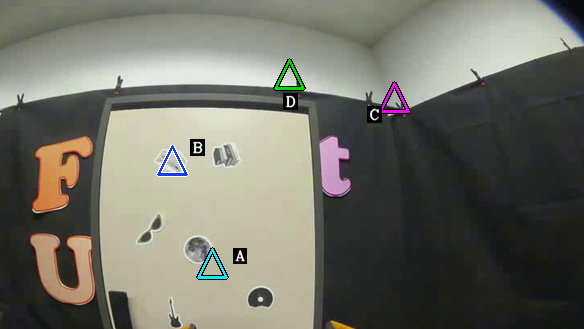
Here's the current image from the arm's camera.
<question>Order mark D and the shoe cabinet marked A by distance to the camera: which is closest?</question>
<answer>The shoe cabinet marked A</answer>
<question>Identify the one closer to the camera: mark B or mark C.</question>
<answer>Mark B</answer>
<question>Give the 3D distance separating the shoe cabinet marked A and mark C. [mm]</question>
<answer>1655 mm</answer>
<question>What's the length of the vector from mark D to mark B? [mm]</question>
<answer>1211 mm</answer>
